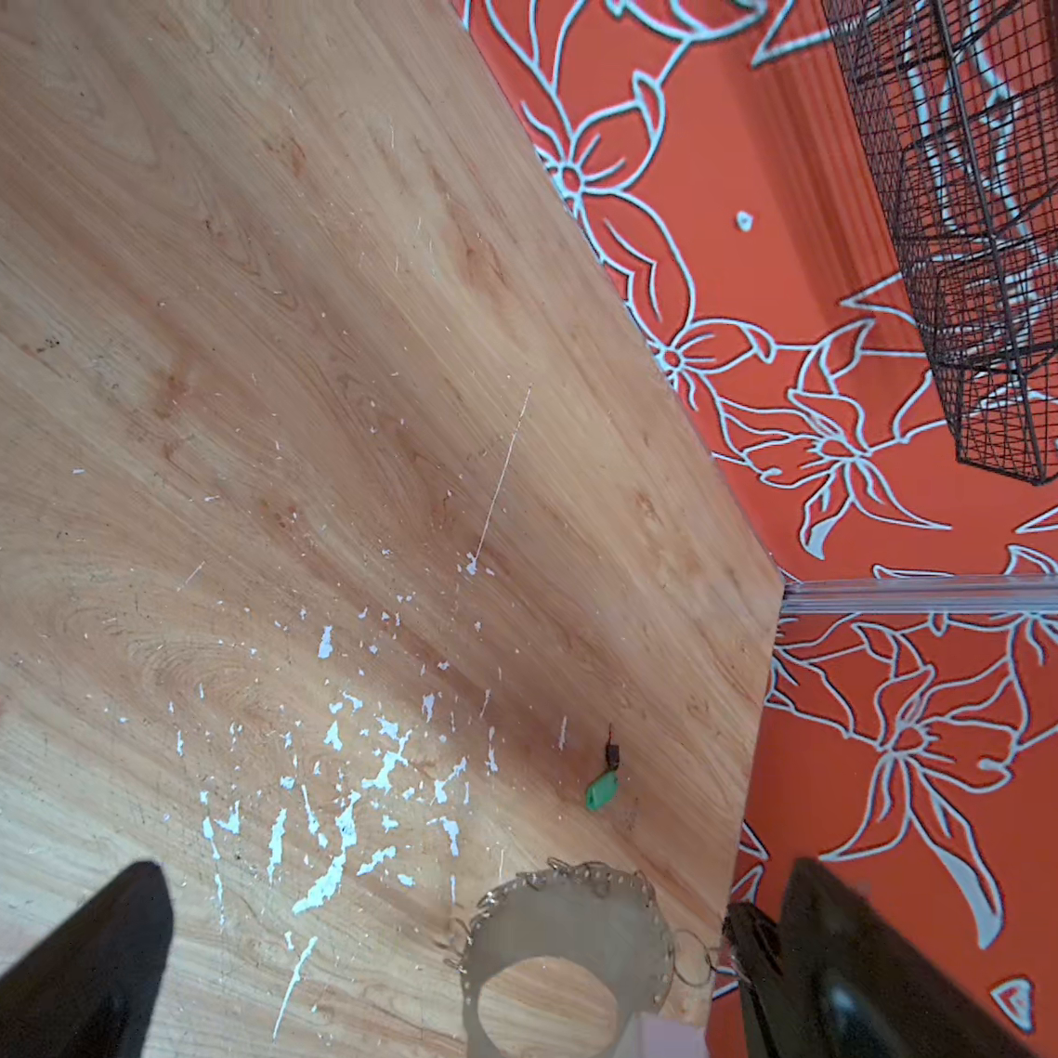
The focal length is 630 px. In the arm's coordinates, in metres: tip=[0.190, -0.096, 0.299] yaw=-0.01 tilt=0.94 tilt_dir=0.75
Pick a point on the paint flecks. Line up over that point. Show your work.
Paint flecks: at (385, 769)
Where the gripper would land: (39, 708)
Error right in the picture ≈ 0.203 m
Error up in the picture ≈ -0.056 m
Picture right, in the arm's axes = (cos(yaw), sin(yaw)) = (cos(-0.01), sin(-0.01)) = (1.000, -0.010)
Picture up, in the arm's axes = (-sin(yaw), cos(yaw)) = (0.010, 1.000)
Move = error right * picture right + error up * picture up = 0.203 * (1.000, -0.010) + (-0.056) * (0.010, 1.000) = (0.202, -0.058) m
New position = tip + move = (0.190, -0.096) + (0.202, -0.058) = (0.392, -0.154) m
Length of the move = sqrt(0.202^2 + (-0.058)^2) = 0.210 m
Lined up before the move (within 0.02 m)? 0.210 >= 0.02, so no
